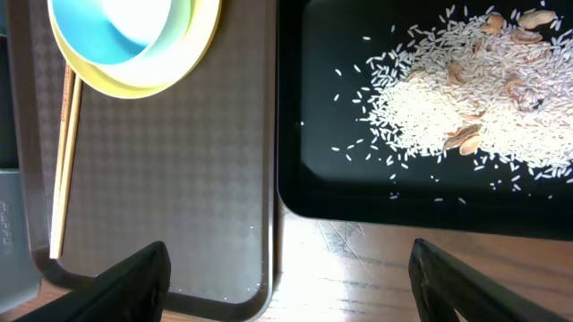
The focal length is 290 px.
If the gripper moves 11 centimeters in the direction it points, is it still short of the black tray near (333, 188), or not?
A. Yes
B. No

A.

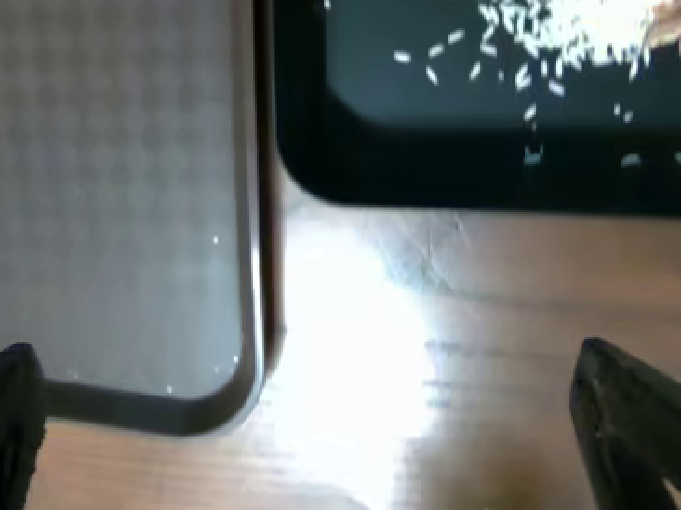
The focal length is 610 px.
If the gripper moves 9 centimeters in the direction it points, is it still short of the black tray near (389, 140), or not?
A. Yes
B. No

A.

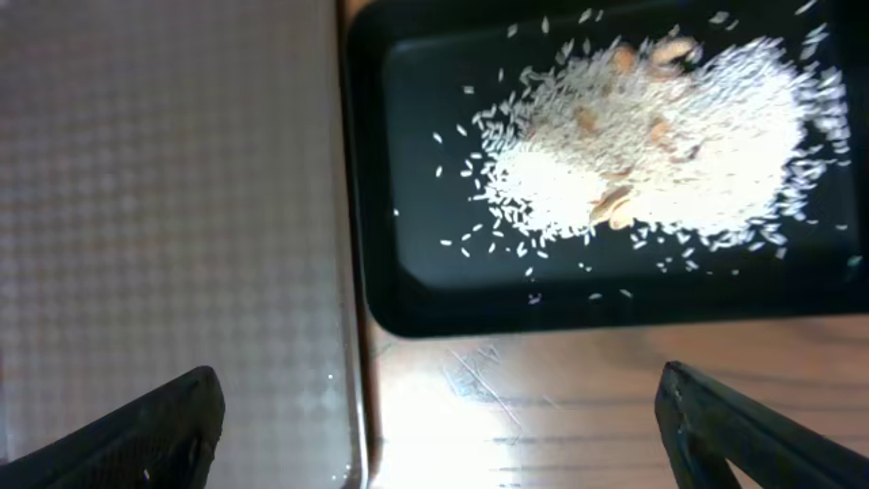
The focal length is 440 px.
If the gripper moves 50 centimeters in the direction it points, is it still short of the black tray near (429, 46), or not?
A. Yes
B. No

B.

